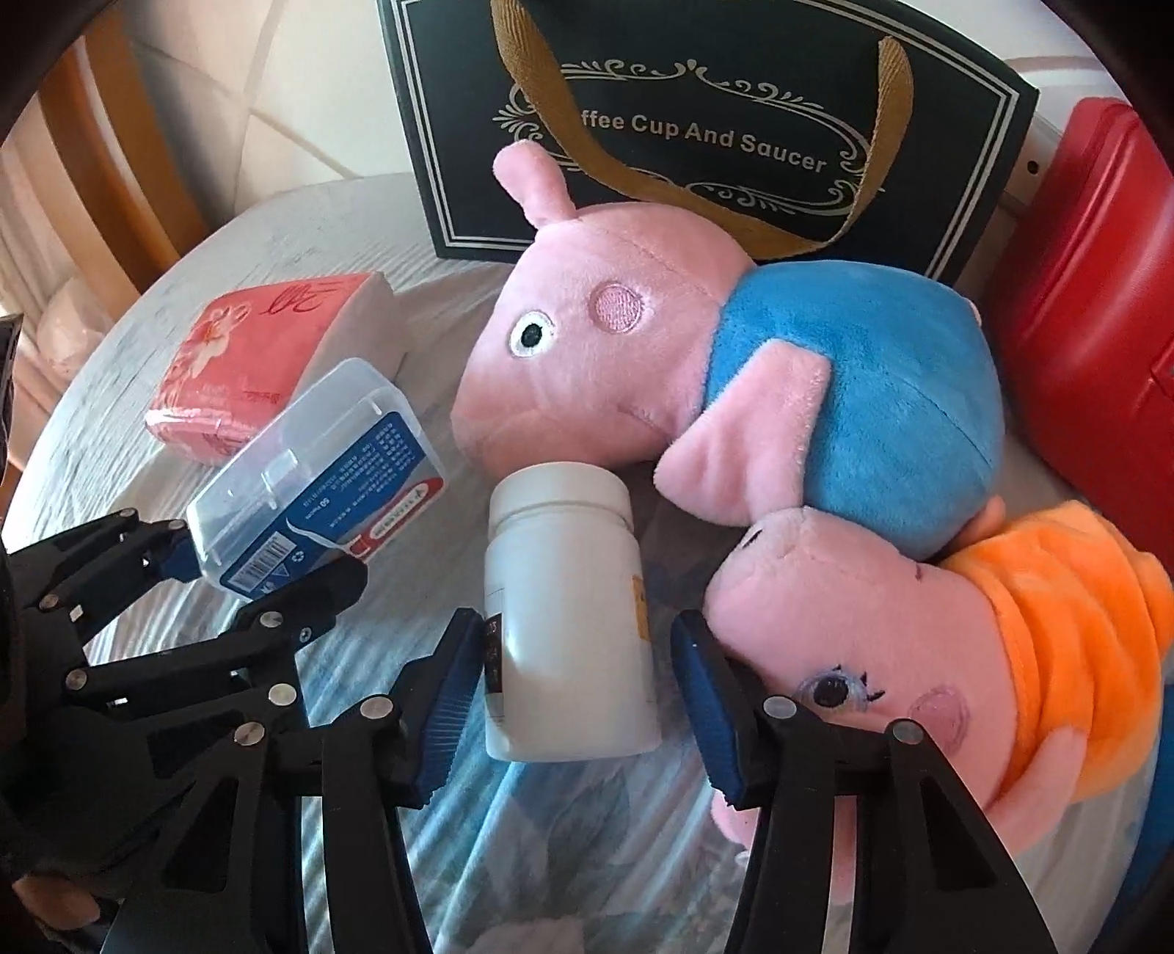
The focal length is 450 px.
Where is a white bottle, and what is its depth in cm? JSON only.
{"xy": [569, 657], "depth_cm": 9.4}
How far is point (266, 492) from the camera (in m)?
0.103
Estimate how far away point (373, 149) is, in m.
0.291
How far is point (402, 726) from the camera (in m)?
0.070
